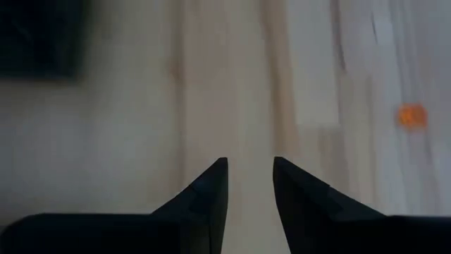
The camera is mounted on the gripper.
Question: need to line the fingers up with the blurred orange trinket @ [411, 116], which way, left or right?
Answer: Right.

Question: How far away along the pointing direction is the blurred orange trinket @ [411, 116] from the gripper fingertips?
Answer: It's 11.5 centimetres.

